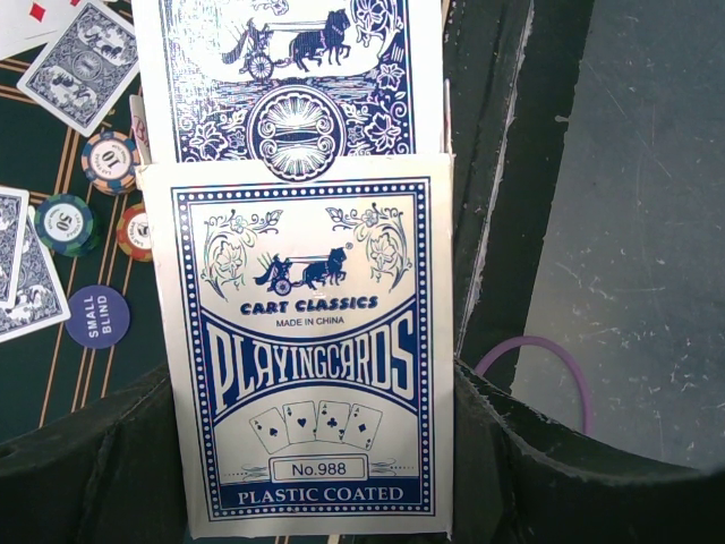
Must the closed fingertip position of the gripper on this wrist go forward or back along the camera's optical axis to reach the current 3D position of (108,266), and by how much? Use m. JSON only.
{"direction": "forward", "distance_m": 0.207}

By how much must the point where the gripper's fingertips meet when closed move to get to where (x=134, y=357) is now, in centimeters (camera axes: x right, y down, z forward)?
(-15.8, 3.8, 20.9)

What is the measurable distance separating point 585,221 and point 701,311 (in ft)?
0.413

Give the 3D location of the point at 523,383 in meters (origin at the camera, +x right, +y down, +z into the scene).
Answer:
(0.128, 0.089, 0.390)

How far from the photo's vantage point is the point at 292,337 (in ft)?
0.344

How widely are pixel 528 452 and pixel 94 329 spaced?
35.6 cm

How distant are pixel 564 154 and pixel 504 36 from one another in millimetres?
105

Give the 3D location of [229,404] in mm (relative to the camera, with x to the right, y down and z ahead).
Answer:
(-28, 27, 99)

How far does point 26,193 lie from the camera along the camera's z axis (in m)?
0.345

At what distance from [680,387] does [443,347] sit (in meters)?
0.394

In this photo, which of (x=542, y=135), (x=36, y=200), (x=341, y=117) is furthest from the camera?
(x=542, y=135)

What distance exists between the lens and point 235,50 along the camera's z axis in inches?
3.95

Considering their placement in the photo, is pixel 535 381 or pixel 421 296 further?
pixel 535 381

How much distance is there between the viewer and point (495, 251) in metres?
0.386

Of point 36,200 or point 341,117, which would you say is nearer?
point 341,117

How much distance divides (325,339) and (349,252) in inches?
0.77

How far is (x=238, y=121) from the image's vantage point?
3.97 inches

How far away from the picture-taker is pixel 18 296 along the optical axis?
345 millimetres

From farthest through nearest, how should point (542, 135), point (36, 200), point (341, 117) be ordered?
point (542, 135), point (36, 200), point (341, 117)

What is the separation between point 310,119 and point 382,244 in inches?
1.18

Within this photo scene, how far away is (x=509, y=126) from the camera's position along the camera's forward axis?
15.26 inches

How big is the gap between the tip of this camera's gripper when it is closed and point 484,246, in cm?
26.6

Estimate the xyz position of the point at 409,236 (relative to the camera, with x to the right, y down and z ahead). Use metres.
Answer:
(0.010, -0.008, 0.104)

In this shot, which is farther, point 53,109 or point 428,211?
point 53,109

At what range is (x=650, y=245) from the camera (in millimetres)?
402

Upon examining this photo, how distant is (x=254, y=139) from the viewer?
0.101 metres

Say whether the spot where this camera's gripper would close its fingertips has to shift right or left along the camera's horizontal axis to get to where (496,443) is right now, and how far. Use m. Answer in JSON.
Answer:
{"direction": "right", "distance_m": 0.035}
